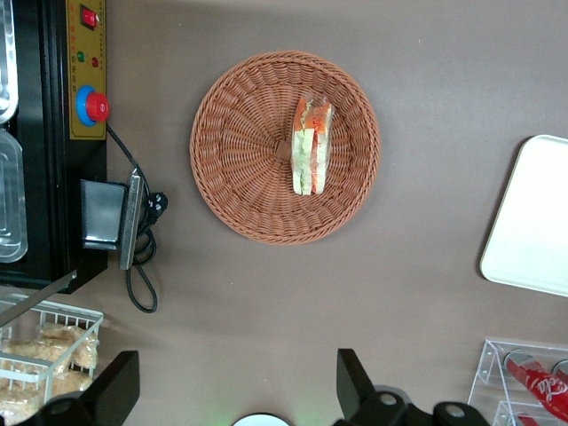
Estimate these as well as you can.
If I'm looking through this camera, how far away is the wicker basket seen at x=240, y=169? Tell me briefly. About 57.0cm.
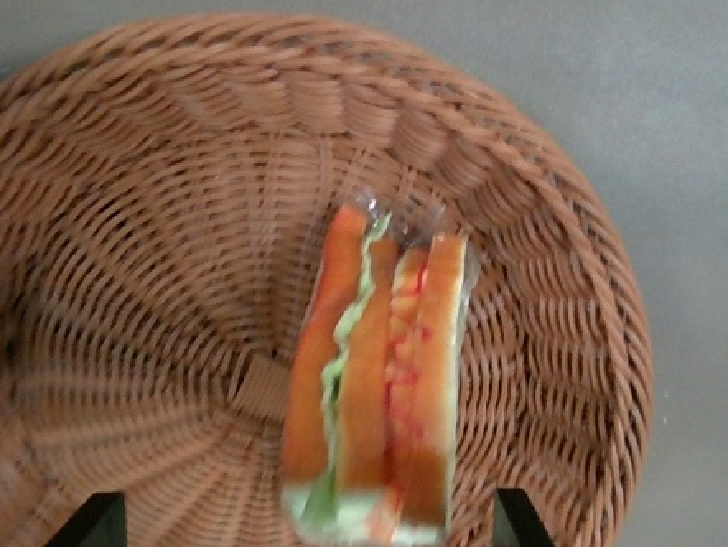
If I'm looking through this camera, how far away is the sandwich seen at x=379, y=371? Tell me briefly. About 19.2cm.
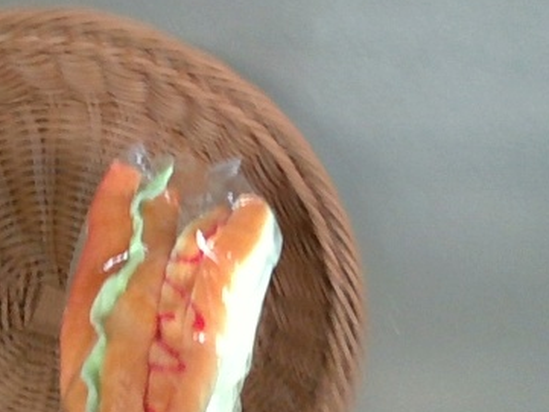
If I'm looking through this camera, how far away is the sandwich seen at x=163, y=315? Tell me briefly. About 12.9cm.
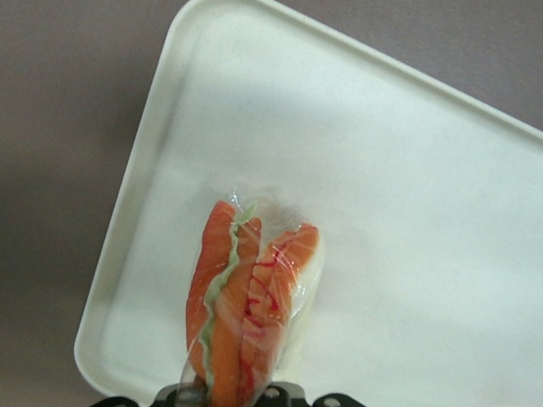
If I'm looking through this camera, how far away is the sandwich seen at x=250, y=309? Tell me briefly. About 13.7cm.
